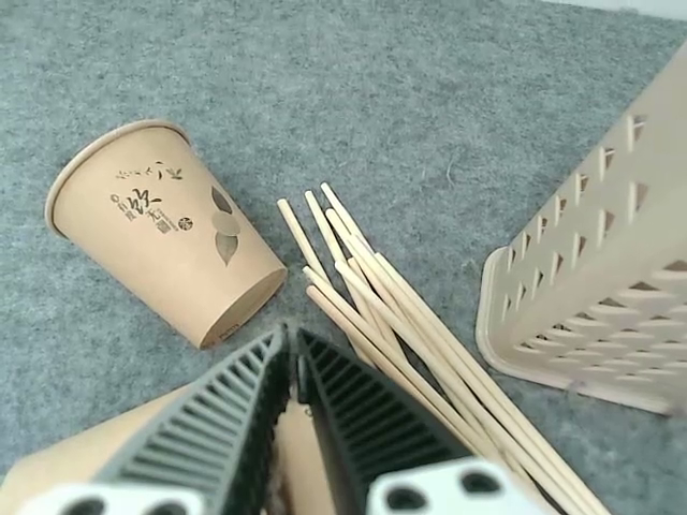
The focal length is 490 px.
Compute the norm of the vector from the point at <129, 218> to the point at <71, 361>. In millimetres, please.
89 millimetres.
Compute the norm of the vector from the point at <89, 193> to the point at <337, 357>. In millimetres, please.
131 millimetres.
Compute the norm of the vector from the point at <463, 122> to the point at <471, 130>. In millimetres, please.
7 millimetres.
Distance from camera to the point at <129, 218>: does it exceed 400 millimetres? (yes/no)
No.
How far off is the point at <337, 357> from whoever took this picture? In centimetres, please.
11.1 centimetres.
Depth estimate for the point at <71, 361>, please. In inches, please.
9.1 inches.
